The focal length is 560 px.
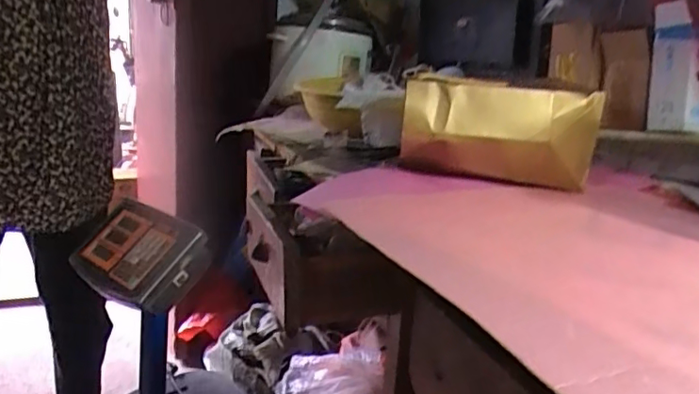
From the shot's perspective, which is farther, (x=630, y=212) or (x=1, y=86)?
(x=1, y=86)

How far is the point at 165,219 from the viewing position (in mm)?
897

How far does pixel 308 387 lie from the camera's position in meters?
1.24

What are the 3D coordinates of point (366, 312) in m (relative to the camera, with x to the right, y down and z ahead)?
(0.024, 0.160, 0.784)

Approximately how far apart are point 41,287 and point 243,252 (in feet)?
2.70

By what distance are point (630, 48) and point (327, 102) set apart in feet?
1.89

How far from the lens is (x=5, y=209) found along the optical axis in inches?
36.30

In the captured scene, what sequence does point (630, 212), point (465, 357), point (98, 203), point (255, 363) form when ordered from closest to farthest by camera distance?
point (465, 357) → point (630, 212) → point (98, 203) → point (255, 363)

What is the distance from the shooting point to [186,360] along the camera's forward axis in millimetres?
1627

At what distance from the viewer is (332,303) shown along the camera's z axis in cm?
77.2

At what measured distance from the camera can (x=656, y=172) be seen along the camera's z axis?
882 millimetres

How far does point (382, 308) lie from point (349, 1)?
4.150 ft

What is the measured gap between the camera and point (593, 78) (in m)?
1.04

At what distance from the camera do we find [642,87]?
0.96m

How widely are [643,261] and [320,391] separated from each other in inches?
33.36

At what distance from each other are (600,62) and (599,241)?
559 millimetres

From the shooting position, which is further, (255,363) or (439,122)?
(255,363)

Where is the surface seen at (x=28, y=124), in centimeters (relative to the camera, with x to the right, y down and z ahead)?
(-50.8, -11.4, 89.4)

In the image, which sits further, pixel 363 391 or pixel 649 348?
pixel 363 391

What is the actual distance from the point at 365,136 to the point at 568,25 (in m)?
0.46

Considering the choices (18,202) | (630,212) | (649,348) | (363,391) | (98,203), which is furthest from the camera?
(363,391)

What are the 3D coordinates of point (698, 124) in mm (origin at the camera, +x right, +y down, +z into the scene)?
(522, -108, 844)

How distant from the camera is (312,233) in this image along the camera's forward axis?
833mm
